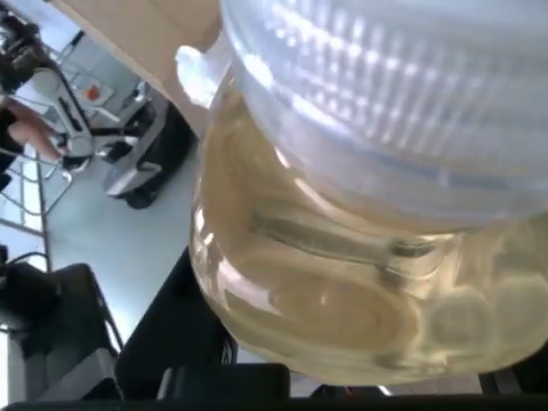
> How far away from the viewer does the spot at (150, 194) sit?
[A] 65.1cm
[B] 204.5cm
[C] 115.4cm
B
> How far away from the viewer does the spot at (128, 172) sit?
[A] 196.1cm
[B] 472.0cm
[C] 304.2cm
A
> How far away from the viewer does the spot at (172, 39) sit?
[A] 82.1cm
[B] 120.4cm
A
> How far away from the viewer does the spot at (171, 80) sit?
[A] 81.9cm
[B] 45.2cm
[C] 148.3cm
A
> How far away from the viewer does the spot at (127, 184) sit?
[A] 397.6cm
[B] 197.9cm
B
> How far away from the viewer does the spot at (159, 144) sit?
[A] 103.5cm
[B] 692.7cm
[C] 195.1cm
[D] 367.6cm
C
